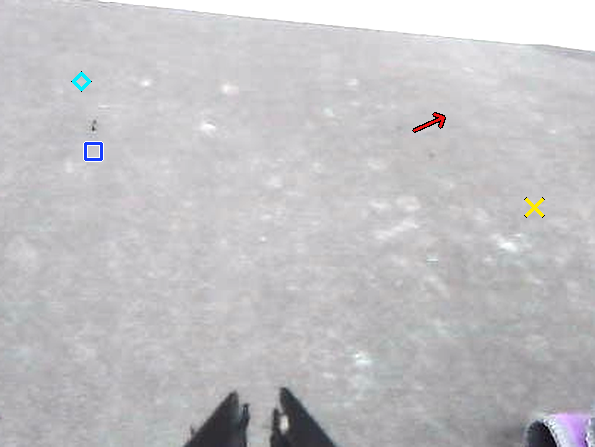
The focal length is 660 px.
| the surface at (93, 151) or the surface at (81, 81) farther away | surface at (81, 81) |
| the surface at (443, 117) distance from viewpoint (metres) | 0.558 |
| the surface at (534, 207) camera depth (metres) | 0.451 |
